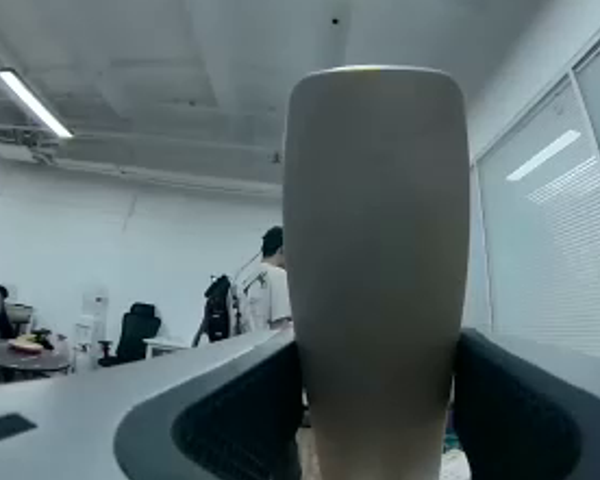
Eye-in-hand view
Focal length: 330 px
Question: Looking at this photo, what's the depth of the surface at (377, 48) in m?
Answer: Around 2.66 metres.

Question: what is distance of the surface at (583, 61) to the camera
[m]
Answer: The depth is 1.00 metres.

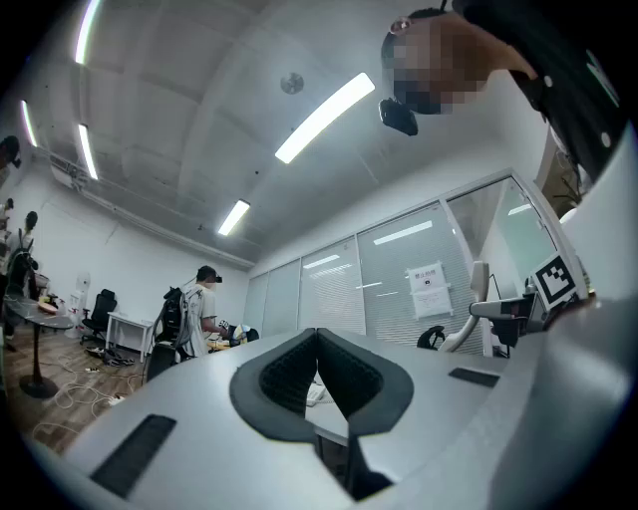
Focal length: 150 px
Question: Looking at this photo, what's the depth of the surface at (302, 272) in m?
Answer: Around 2.44 metres.

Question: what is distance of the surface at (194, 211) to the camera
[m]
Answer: The depth is 3.22 metres.

